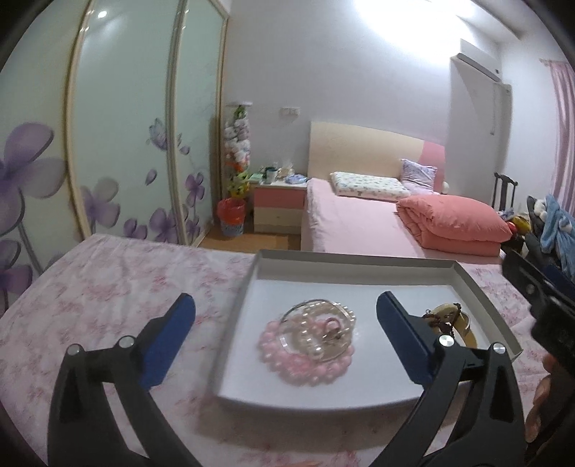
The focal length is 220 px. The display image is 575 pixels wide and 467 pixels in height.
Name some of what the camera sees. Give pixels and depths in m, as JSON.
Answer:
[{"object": "tray", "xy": [230, 345], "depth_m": 0.168}]

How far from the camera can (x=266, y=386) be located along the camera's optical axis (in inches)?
6.15

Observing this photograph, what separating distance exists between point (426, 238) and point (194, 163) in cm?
167.9

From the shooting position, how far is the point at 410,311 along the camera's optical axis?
0.241 m

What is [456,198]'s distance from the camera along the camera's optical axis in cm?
107.2

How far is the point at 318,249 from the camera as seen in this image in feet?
3.307

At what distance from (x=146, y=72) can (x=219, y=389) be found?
138.1 centimetres

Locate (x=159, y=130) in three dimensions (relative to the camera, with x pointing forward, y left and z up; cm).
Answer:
(106.8, 77.0, 62.8)

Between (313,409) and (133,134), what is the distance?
4.120 ft

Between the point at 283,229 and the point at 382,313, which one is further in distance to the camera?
the point at 283,229

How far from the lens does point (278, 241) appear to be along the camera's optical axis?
190.3 centimetres

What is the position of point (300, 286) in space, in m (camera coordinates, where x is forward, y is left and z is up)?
(0.283, -0.018, -0.068)

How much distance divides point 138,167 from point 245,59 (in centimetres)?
156.5

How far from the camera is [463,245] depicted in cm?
94.2

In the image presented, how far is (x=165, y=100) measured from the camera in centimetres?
103.1

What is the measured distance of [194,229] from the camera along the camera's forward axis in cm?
169.8

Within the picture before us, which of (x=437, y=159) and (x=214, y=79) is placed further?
(x=437, y=159)
